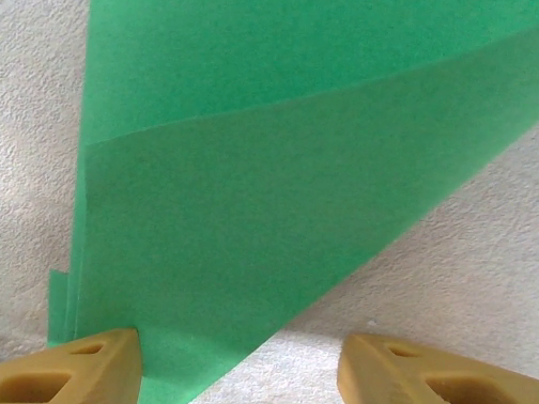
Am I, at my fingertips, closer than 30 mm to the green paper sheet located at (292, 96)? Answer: no
